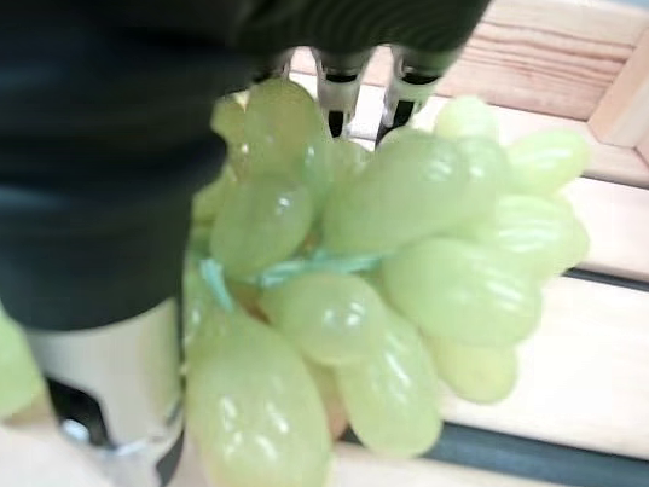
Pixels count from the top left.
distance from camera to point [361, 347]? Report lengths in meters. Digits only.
0.083
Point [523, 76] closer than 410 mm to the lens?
Yep.
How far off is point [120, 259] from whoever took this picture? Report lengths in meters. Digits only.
0.051
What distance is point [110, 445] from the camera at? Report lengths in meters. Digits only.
0.068
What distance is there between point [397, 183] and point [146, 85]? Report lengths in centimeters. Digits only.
6.1
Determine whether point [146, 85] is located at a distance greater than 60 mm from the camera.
Nope.
